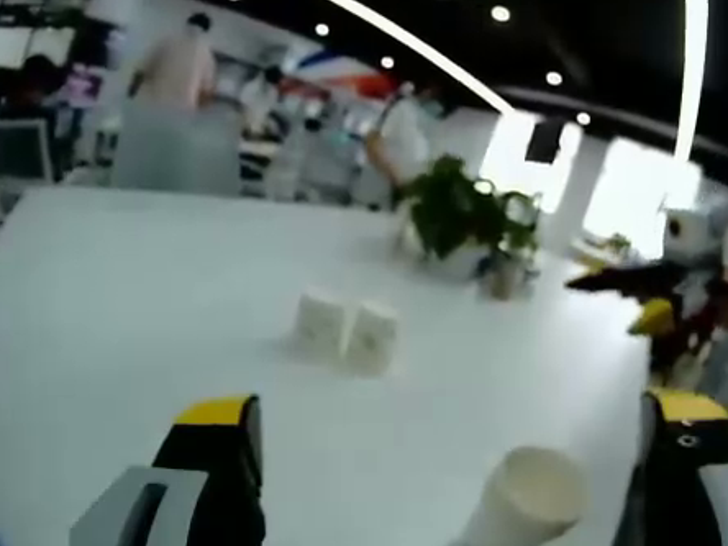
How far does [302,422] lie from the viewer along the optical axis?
12.98 inches

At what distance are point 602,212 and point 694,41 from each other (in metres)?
3.349

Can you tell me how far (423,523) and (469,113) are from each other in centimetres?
609.7

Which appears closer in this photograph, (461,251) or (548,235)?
(461,251)

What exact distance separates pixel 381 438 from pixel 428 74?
6.198 metres

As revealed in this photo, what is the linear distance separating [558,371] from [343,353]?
1.255 feet

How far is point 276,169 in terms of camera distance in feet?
7.634

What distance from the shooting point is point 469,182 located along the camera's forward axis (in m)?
0.799

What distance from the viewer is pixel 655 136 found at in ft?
11.313

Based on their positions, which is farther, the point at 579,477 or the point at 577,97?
the point at 577,97

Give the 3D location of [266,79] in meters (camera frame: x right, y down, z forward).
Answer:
(-1.332, -2.320, 3.756)

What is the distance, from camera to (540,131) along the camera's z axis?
204.7 centimetres

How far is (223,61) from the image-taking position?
12.635ft

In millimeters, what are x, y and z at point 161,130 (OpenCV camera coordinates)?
(-643, -402, 870)

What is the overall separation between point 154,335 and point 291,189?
2029 millimetres

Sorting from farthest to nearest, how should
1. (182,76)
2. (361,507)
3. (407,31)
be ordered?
(407,31) > (182,76) > (361,507)

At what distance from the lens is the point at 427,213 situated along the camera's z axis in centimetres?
85.6

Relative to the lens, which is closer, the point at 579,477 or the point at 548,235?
the point at 579,477

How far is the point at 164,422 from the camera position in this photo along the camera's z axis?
268 millimetres

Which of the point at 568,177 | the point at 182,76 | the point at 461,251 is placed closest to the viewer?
the point at 461,251

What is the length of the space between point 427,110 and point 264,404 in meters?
1.649

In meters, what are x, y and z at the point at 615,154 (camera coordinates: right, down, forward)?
(3.600, -1.722, 3.910)

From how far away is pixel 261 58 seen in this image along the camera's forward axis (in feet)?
13.648
